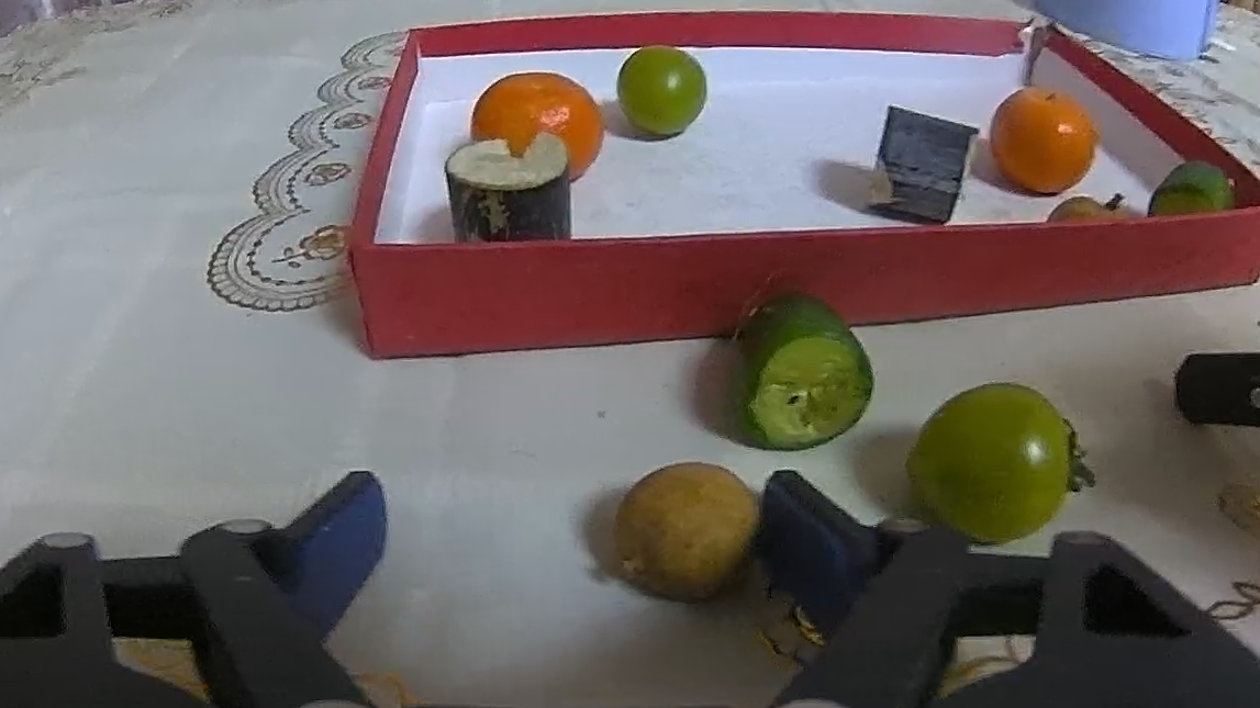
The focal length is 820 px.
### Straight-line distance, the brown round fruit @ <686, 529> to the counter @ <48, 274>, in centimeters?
Roughly 23.5 centimeters.

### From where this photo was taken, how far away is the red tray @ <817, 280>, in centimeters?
19.8 centimeters from the camera.

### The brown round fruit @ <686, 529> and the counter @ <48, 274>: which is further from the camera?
Farther: the counter

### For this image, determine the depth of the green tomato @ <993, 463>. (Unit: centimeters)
13.8 centimeters, roughly.

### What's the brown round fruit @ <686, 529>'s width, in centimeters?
2.5 centimeters, roughly.

